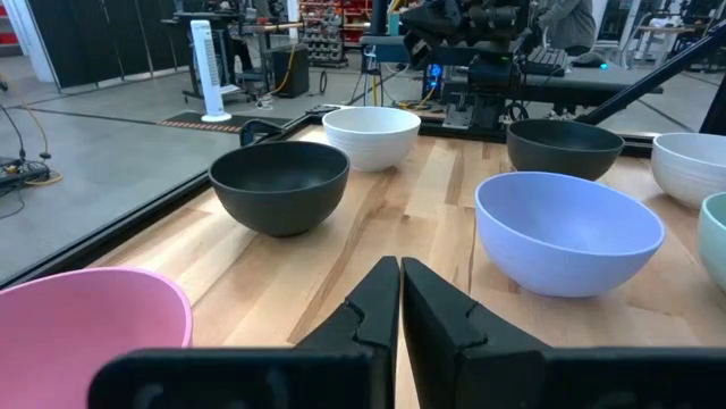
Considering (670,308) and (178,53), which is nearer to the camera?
(670,308)

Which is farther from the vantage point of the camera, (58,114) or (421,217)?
(58,114)

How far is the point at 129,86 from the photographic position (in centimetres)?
439.2

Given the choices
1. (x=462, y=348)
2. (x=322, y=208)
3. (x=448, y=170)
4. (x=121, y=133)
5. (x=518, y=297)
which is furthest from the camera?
(x=121, y=133)

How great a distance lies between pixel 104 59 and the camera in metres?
3.989

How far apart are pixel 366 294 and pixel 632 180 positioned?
57.5 cm

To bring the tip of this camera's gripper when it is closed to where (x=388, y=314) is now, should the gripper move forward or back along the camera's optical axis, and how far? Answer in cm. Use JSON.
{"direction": "back", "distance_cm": 4.1}

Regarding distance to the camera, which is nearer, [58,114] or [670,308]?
[670,308]

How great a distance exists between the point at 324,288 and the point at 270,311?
0.045m

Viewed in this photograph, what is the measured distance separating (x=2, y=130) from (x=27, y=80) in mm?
1973

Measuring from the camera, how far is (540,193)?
1.205 ft

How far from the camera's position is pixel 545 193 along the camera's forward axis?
1.203ft

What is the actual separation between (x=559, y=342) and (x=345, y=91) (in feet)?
11.875

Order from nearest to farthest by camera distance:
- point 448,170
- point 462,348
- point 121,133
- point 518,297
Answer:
point 462,348
point 518,297
point 448,170
point 121,133

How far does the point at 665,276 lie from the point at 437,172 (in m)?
0.261

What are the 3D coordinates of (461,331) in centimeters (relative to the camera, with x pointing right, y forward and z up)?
(1.6, 6.3, -2.1)

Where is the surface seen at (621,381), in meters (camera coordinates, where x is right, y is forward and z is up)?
(0.025, 0.035, -0.017)

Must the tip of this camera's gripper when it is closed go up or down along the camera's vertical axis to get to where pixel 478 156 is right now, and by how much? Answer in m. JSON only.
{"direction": "up", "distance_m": 0.096}

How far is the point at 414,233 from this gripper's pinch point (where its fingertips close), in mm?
248

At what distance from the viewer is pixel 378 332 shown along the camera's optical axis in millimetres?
62

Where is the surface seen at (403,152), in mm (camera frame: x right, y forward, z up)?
(53, 524, 80)

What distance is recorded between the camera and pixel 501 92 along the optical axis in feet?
2.179

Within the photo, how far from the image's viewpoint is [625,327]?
261 mm

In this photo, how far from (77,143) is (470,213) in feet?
11.400

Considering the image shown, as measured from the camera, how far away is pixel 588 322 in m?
0.266

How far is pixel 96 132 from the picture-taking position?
3.091 metres

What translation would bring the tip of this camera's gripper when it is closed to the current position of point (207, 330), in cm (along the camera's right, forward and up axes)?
(-12.3, 14.9, -6.6)
